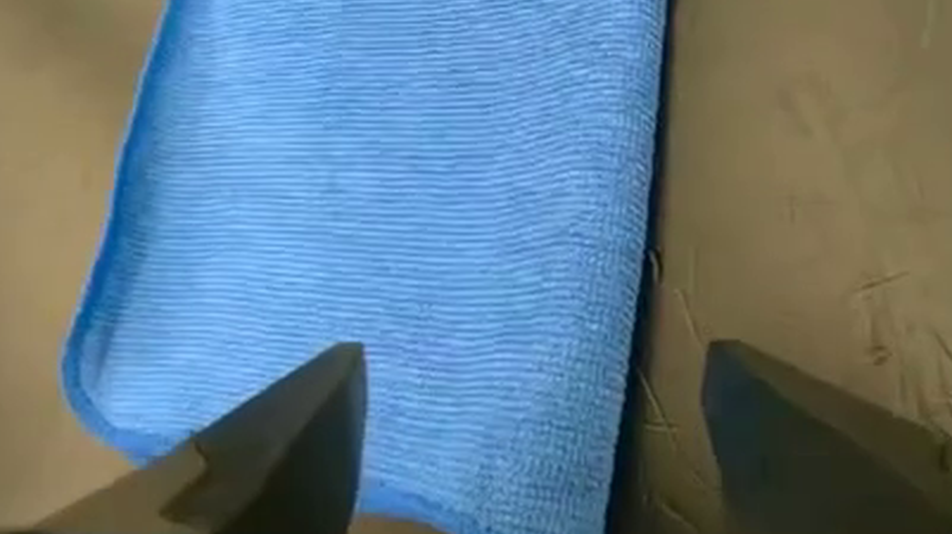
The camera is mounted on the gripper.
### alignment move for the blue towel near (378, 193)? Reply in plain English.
I'd say 2.8 centimeters left and 0.6 centimeters up.

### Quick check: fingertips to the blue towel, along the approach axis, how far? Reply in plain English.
6.8 centimeters from the fingertips.

